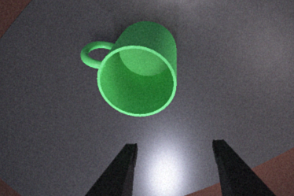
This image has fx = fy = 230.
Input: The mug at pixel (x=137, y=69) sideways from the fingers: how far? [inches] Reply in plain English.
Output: The sideways correction needed to align the end effector with the mug at pixel (x=137, y=69) is 2.1 inches left.
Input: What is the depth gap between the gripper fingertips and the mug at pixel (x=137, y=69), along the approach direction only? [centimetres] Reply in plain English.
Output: Projected onto the approach axis, the distance from the fingertips to the mug at pixel (x=137, y=69) comes to 22.4 centimetres.
